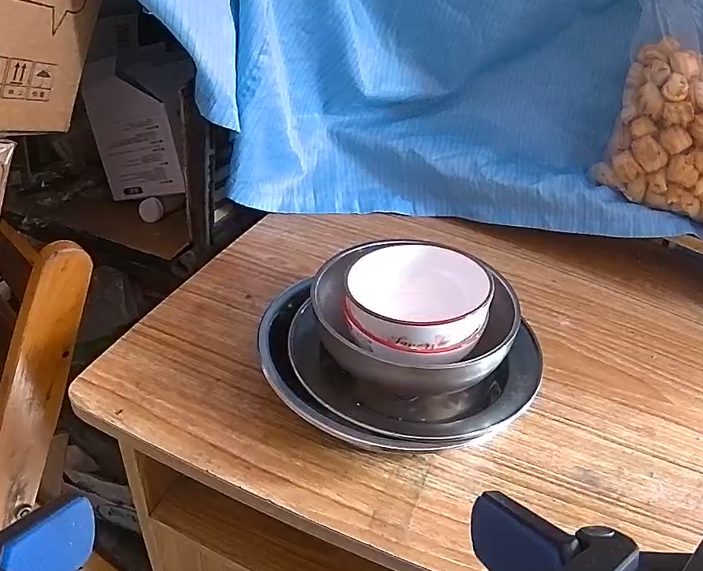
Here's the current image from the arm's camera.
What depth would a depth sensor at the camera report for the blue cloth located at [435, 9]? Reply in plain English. Estimated at 0.509 meters.
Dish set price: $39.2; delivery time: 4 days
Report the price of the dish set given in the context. The dish set costs $39.2.
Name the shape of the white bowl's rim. Round
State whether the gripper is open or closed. Open
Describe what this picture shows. A white bowl with red trim sits inside a stack of metal dishes on a wooden table, with a blue cloth hanging behind it and gripper fingers at the bottom edge.
